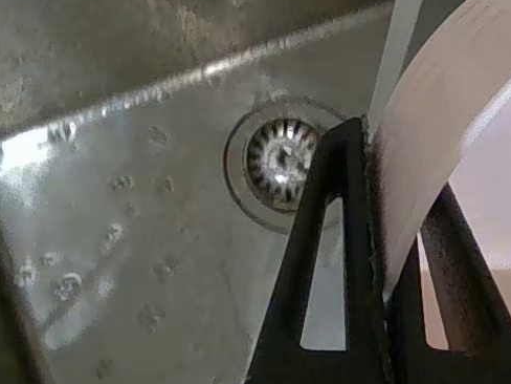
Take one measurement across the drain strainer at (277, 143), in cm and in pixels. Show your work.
Real size ~ 10.7 cm
Edges: (245, 212), (298, 100)
Size in pixels = sqrt((298 - 245)**2 + (212 - 100)**2) = 124 px
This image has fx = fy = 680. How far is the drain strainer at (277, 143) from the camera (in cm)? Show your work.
Distance = focal length * real size / size in pixels = 680 * 10.7 / 124 = 58.7 cm
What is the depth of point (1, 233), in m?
0.518
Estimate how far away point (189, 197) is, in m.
0.545
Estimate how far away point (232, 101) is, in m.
0.576
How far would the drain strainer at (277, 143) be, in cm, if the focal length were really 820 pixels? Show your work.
Distance = focal length * real size / size in pixels = 820 * 10.7 / 124 = 70.8 cm
